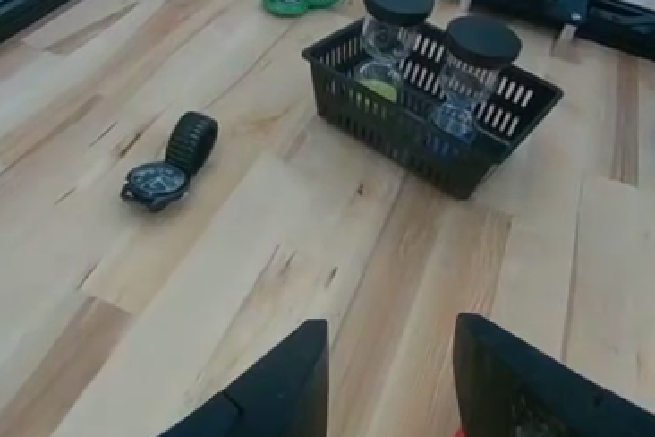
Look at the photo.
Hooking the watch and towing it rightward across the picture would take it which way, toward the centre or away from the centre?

Toward the centre.

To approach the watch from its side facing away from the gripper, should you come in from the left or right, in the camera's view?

Left.

